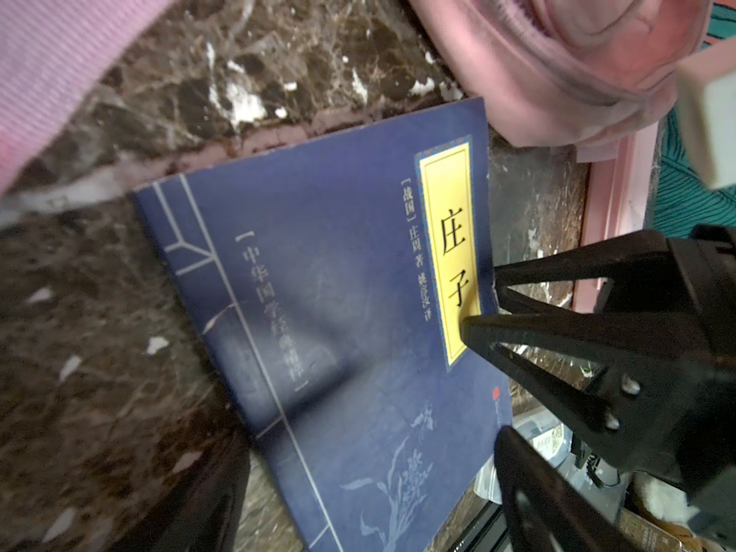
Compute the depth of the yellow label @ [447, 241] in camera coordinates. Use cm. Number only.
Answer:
14
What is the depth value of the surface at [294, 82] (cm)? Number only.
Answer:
9
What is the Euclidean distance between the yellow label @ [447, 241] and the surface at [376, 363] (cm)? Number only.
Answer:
6
